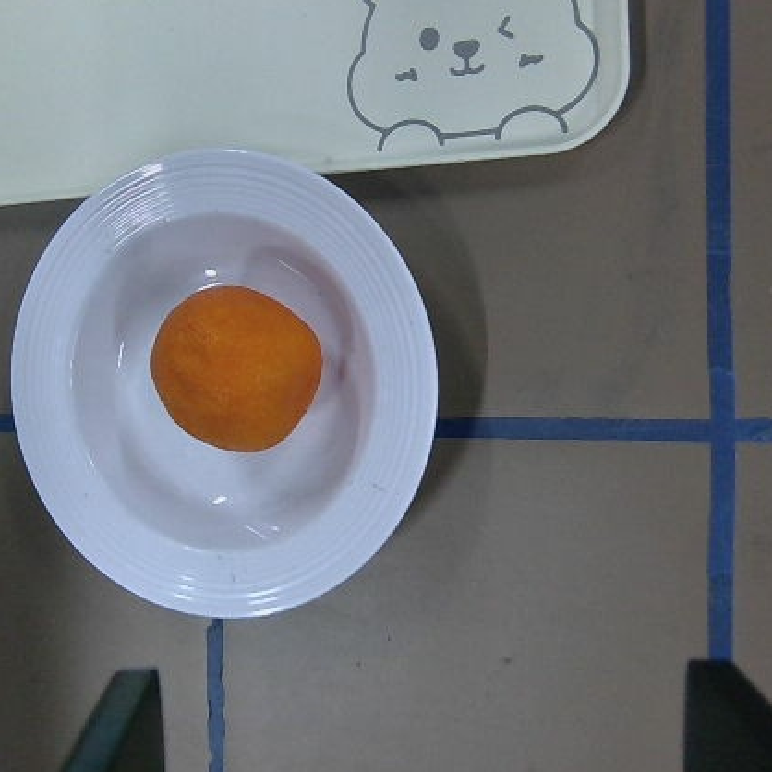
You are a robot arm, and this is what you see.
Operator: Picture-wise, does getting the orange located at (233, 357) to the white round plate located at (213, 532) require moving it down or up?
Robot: Down.
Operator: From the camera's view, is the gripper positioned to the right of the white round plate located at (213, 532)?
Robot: Yes.
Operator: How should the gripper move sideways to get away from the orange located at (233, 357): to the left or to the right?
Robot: Right.
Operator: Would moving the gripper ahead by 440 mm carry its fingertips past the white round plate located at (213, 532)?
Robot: Yes.
